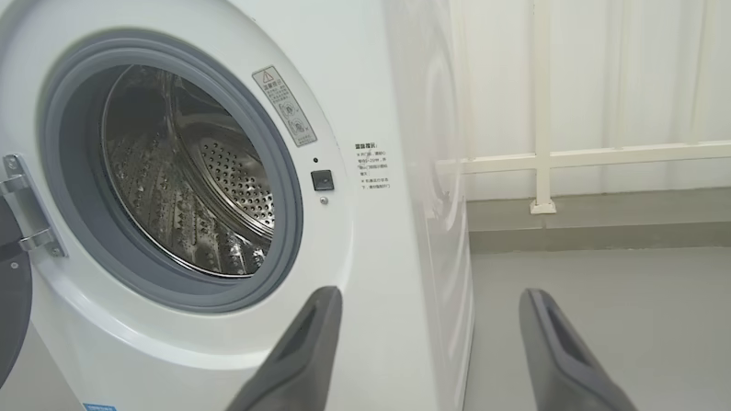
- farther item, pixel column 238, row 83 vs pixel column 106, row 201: pixel column 106, row 201
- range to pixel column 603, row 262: 111.3 centimetres
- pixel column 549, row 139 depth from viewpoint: 126.0 centimetres
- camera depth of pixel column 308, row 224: 51.5 centimetres
